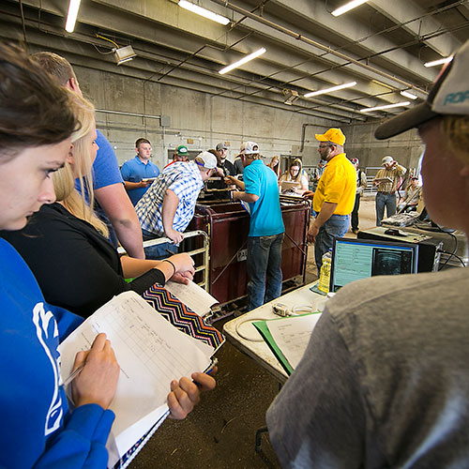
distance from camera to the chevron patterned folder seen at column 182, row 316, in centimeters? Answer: 89.3 cm
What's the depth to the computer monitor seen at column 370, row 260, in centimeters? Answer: 119.0 cm
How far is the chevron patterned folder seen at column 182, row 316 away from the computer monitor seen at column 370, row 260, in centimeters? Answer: 73.6 cm
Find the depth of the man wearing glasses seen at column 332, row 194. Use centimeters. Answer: 238.4 cm
